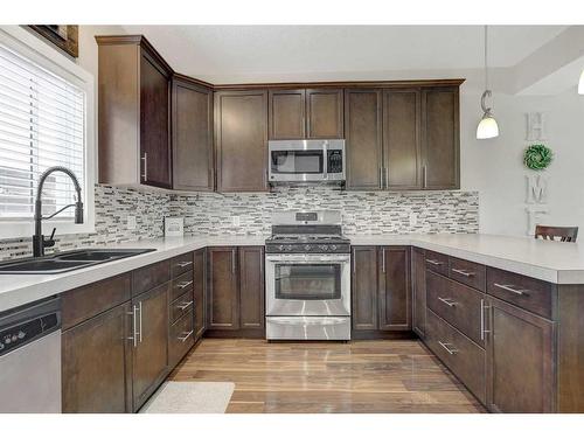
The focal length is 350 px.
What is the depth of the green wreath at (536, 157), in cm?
349.0
